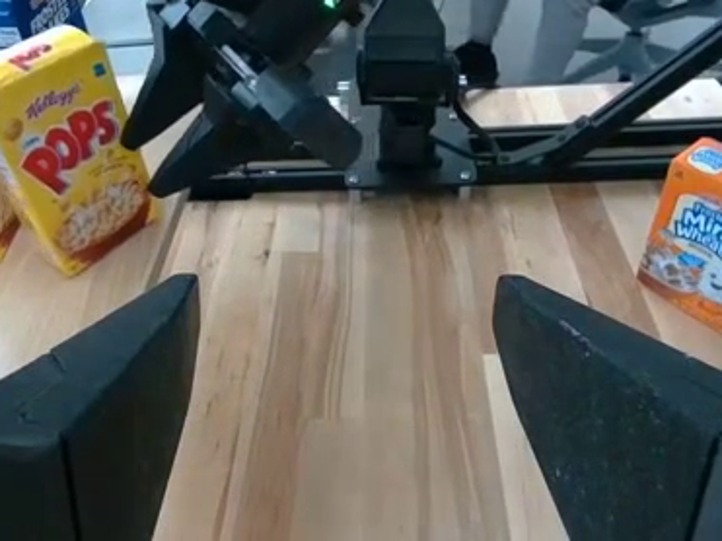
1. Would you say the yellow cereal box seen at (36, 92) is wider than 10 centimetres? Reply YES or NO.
NO
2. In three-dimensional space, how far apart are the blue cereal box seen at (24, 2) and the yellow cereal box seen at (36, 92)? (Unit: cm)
14.4 centimetres
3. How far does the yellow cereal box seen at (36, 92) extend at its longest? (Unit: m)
0.129 metres
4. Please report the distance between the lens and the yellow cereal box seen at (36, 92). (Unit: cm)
32.1 centimetres
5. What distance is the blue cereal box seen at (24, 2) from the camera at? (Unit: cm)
42.9 centimetres
